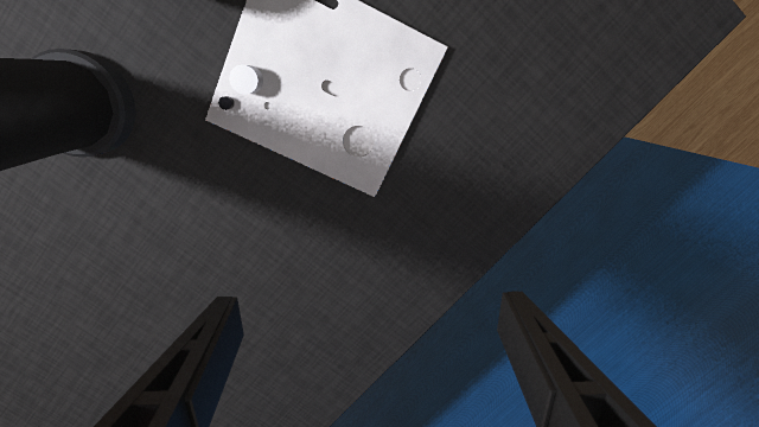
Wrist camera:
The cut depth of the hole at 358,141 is 0.6cm.
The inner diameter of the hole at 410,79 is 1.9cm.
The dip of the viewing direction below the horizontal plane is 72°.
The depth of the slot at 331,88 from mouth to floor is 0.6cm.
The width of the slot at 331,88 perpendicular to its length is 1.0cm.
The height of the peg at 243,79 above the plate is 1.8cm.
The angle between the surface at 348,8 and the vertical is 90°.
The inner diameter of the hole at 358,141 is 2.9cm.
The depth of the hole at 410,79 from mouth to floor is 0.4cm.
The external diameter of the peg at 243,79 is 2.3cm.
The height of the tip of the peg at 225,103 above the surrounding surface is 0.7cm.
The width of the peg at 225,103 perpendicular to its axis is 1.1cm.
